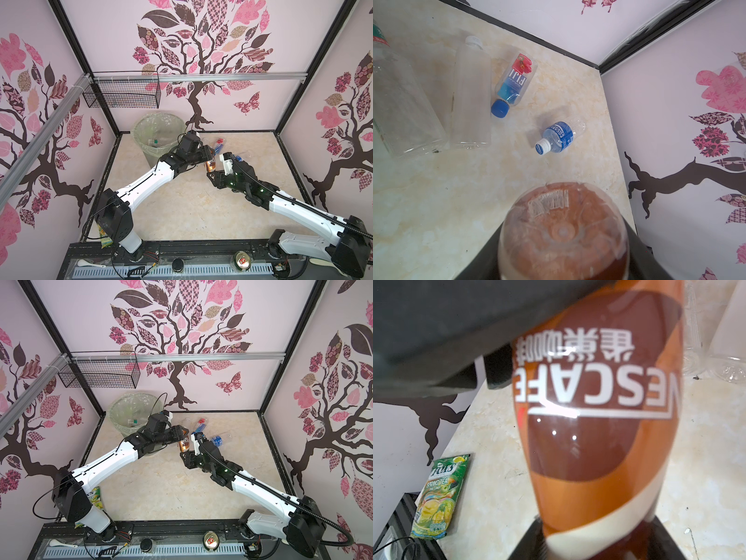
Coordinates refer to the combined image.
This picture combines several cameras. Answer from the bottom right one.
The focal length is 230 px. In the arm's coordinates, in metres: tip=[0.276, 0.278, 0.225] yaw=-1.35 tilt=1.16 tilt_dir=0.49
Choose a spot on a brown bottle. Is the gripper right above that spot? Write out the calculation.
Brown bottle: at (595, 399)
Spot straight below the gripper: (590, 528)
Error right in the picture: about 0.031 m
Error up in the picture: about 0.019 m
Picture right, in the arm's axes = (cos(yaw), sin(yaw)) = (cos(-1.35), sin(-1.35)) = (0.219, -0.976)
Picture up, in the arm's axes = (-sin(yaw), cos(yaw)) = (0.976, 0.219)
Move = error right * picture right + error up * picture up = 0.031 * (0.219, -0.976) + 0.019 * (0.976, 0.219) = (0.025, -0.026) m
Target = tip + move = (0.276, 0.278) + (0.025, -0.026) = (0.301, 0.252) m
Length of the move = sqrt(0.025^2 + (-0.026)^2) = 0.036 m
Lined up (within 0.02 m)? 0.036 >= 0.02, so no
